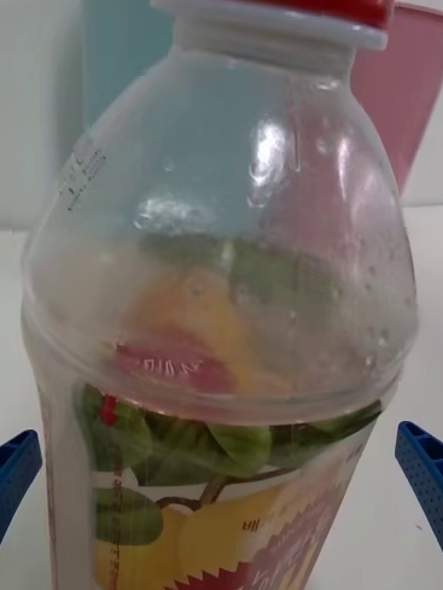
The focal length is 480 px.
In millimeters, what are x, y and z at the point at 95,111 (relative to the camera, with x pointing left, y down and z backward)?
(84, -123, -321)

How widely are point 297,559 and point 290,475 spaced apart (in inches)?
1.33

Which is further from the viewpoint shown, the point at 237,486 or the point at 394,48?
the point at 394,48

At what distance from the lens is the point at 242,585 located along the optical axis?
80mm

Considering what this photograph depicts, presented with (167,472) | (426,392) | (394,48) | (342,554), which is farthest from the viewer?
(394,48)

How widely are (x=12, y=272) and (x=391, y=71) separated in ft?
1.10

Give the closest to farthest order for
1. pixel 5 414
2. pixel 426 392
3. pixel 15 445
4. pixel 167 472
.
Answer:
pixel 167 472
pixel 15 445
pixel 5 414
pixel 426 392

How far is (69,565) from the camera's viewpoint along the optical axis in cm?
8.9

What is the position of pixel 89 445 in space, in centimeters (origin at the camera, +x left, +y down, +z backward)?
(1.9, 2.2, -6.9)

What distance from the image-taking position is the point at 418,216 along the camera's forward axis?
2.180ft

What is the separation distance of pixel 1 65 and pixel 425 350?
39.2cm

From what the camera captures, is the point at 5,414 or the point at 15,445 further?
the point at 5,414

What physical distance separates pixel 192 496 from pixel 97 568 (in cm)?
3.2

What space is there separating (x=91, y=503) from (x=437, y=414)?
267mm

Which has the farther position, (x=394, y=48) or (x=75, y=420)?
(x=394, y=48)

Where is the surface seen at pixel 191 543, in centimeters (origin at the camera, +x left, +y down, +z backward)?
(0.5, 3.9, -7.3)

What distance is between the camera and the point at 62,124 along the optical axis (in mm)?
411

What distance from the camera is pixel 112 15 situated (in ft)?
0.93

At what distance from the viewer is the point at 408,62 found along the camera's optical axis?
37.1cm

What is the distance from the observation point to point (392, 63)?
14.51 inches

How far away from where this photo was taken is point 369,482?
235mm

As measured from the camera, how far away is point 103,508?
0.07 meters

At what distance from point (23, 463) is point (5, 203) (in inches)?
13.60
